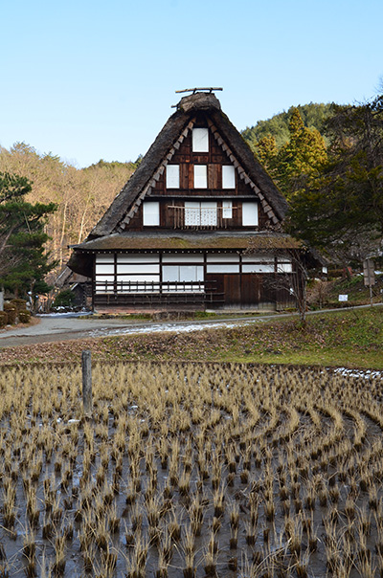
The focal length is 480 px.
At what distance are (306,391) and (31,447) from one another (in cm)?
458

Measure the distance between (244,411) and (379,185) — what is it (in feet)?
27.3

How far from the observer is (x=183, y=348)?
13.1 meters

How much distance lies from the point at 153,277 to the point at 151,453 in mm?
17060

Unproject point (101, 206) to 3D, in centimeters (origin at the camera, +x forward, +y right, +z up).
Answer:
(4250, -798, 731)

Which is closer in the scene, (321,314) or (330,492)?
(330,492)

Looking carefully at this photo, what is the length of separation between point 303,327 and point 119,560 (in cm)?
1159

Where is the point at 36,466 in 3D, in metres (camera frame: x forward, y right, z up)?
(4.29, -1.38, -1.58)

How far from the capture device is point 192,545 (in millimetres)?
2910

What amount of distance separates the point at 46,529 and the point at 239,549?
4.24 feet

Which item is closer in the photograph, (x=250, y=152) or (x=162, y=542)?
(x=162, y=542)

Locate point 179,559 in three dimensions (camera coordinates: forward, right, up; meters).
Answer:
(3.02, -0.07, -1.69)

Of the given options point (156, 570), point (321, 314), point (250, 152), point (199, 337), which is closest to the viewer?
point (156, 570)

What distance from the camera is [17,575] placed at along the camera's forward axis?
284cm

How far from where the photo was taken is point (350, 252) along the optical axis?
97.6ft

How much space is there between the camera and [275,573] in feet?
9.27

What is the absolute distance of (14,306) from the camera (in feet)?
63.2

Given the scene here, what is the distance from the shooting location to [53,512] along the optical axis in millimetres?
3445

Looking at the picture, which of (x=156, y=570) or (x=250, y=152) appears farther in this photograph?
(x=250, y=152)

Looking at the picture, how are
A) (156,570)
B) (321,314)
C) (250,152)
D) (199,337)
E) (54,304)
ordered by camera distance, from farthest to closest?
(54,304) > (250,152) > (321,314) > (199,337) > (156,570)

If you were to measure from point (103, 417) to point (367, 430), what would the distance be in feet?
10.5

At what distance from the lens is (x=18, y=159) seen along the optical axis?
123 feet

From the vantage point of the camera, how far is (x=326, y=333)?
13719 mm
